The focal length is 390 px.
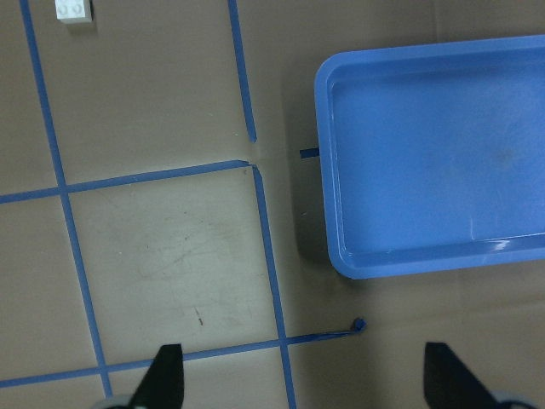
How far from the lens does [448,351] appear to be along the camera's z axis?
13.5 cm

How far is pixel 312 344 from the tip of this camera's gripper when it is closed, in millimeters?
388

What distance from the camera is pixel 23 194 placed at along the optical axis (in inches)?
19.25

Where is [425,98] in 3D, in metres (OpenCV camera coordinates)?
(0.183, -0.129, 0.483)

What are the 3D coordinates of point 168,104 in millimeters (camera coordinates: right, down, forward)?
(-132, -121, 480)

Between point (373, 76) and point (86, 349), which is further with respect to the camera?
point (86, 349)

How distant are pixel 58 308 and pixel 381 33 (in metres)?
0.54

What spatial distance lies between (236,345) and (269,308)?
0.220 feet

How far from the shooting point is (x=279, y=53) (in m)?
0.47

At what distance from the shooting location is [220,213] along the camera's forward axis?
49.8 cm

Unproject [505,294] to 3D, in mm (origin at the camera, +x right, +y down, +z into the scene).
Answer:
(304, 120, 521)

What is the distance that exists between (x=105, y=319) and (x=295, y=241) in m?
0.27

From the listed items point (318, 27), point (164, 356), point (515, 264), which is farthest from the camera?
point (515, 264)

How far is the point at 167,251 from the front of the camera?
503 millimetres

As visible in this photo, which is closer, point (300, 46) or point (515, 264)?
point (300, 46)

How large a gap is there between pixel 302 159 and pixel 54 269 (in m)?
0.35

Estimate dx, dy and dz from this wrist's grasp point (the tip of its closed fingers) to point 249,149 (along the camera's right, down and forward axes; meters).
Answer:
(-0.044, -0.126, 0.328)

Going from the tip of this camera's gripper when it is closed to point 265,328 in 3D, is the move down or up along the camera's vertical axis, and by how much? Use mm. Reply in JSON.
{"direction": "down", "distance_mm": 106}

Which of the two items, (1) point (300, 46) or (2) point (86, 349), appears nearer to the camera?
(1) point (300, 46)

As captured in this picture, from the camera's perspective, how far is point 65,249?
500mm

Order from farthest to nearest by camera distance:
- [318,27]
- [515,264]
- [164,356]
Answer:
[515,264]
[318,27]
[164,356]

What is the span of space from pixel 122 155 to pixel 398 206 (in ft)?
1.15

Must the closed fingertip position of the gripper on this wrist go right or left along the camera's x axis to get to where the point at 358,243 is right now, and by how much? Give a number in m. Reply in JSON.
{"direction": "right", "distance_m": 0.093}

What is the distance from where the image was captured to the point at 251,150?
19.24 inches

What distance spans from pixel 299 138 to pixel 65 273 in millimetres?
344

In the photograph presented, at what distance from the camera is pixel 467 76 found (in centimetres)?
48.0

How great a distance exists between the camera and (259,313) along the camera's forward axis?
517mm
